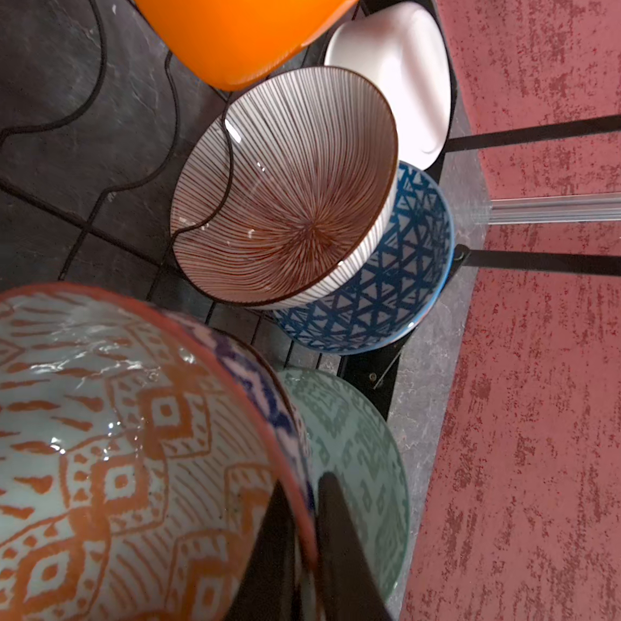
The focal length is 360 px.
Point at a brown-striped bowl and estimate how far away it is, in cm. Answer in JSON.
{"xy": [291, 237], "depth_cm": 20.3}
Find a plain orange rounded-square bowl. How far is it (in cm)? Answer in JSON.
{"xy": [233, 24], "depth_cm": 14.7}
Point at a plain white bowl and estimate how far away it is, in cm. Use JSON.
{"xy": [391, 47], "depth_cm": 22.0}
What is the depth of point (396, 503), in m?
0.170
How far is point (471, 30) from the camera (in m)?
0.478
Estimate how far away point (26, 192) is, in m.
0.148
